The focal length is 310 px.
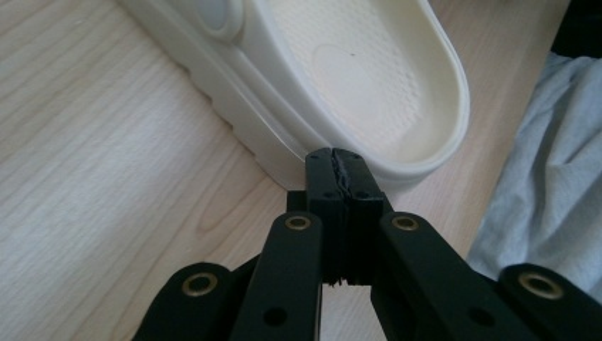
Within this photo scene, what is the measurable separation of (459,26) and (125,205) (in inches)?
9.01

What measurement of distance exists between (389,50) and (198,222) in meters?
0.124

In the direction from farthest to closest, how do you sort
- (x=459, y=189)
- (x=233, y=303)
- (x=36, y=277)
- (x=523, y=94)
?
(x=523, y=94)
(x=459, y=189)
(x=36, y=277)
(x=233, y=303)

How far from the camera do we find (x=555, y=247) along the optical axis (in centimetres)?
17.3

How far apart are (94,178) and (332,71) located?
113 millimetres

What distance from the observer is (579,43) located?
0.954 feet

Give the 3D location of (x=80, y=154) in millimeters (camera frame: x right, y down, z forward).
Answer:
(-86, -6, 119)

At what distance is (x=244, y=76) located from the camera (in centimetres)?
11.4

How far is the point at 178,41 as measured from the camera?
118mm

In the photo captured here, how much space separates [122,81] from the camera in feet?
0.426

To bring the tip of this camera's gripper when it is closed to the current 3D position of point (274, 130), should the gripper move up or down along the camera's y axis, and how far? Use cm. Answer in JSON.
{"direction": "up", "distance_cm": 2.0}

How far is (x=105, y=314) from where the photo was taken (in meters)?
0.111

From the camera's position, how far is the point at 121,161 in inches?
4.85

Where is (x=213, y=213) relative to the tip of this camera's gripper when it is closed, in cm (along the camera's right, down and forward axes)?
(-4.7, 1.2, 1.8)

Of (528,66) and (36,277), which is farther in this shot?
(528,66)

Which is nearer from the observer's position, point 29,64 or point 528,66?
point 29,64

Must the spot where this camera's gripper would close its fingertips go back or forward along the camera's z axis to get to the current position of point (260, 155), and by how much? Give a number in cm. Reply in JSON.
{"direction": "forward", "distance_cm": 2.4}

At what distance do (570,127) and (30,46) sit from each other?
0.981 ft

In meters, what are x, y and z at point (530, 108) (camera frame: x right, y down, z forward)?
(0.165, -0.044, 0.218)

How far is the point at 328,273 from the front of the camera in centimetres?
8.4

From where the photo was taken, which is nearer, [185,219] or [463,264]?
[463,264]

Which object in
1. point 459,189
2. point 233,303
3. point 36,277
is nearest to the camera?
point 233,303

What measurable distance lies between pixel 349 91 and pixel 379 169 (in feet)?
0.183

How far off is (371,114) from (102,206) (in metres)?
0.120

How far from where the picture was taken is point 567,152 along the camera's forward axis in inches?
7.56

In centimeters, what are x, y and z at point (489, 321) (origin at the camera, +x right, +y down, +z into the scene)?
(3.1, 2.5, 4.9)

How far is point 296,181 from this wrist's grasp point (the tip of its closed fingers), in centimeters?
1.7
